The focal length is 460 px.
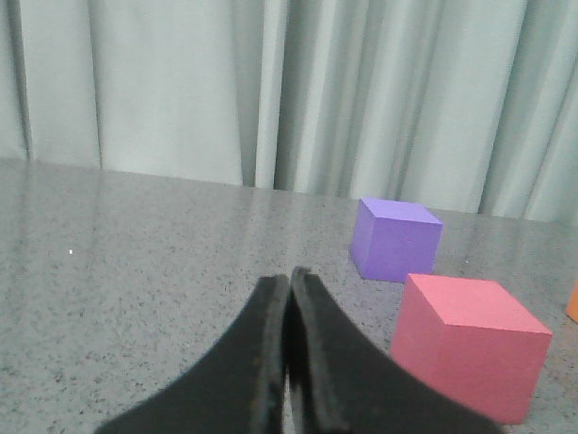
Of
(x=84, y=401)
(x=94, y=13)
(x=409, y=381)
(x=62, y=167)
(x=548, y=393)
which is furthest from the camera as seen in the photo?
(x=62, y=167)

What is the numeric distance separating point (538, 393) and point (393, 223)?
0.529ft

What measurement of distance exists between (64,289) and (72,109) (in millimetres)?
367

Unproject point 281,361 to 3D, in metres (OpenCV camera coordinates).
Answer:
(-0.001, 0.027, 0.088)

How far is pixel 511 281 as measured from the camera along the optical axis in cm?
46.0

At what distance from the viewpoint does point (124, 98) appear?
2.048 feet

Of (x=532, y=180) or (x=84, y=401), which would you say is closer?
(x=84, y=401)

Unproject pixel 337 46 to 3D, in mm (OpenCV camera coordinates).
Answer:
(66, -232, 622)

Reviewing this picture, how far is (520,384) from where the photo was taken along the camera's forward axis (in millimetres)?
252

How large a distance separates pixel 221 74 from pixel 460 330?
48.4 cm

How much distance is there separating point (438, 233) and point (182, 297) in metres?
0.221

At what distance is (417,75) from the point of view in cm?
65.9

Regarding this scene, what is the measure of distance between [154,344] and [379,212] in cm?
22.0

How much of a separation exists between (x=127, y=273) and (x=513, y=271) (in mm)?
377

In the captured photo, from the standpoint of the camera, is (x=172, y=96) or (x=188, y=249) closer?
(x=188, y=249)

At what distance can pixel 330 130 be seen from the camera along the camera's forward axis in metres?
0.672

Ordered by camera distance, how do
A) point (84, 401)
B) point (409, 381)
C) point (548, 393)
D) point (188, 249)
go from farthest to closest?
point (188, 249) > point (548, 393) > point (84, 401) > point (409, 381)

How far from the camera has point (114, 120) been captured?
63.4 centimetres

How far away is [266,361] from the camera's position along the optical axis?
0.244ft

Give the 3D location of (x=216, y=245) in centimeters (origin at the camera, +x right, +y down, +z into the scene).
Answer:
(-7.0, 2.7, 44.4)

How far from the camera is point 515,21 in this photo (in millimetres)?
598

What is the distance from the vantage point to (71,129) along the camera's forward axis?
2.044 feet

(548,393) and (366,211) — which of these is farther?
(366,211)
